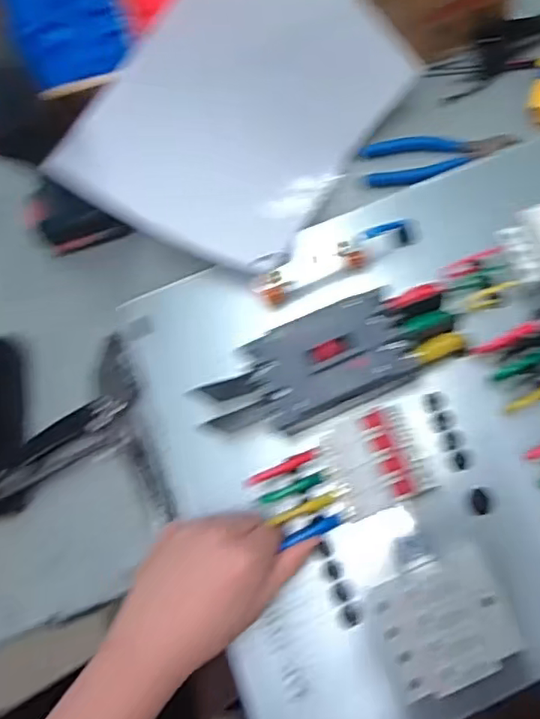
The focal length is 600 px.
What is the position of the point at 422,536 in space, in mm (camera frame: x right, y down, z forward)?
(129, 145, 486)

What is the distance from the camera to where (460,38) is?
594mm

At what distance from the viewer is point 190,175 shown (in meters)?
0.576

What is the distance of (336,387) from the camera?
18.51 inches

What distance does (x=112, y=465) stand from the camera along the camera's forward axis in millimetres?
567

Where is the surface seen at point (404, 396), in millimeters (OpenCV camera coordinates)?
(119, 31, 506)

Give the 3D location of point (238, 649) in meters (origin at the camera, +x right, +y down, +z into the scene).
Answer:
(-0.019, 0.221, 0.485)

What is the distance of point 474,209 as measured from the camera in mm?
580

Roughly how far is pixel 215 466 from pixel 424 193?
1.084ft

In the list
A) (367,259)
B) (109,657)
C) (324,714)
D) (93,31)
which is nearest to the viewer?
(109,657)

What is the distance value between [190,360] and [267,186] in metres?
0.187

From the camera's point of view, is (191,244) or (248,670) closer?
(248,670)

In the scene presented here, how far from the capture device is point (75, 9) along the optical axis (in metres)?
0.679

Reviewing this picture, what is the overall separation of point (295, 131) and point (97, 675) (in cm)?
47.0

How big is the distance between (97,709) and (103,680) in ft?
0.050

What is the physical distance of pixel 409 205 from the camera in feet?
1.906

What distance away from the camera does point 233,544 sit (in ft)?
1.394

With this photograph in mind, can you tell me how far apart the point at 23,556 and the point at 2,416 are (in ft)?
0.465

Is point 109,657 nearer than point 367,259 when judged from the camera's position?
Yes

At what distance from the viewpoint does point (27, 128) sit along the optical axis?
1.696 ft

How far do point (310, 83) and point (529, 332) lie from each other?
0.313 metres

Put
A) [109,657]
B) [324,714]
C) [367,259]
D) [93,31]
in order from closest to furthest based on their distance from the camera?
[109,657]
[324,714]
[367,259]
[93,31]

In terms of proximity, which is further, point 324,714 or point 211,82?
point 211,82
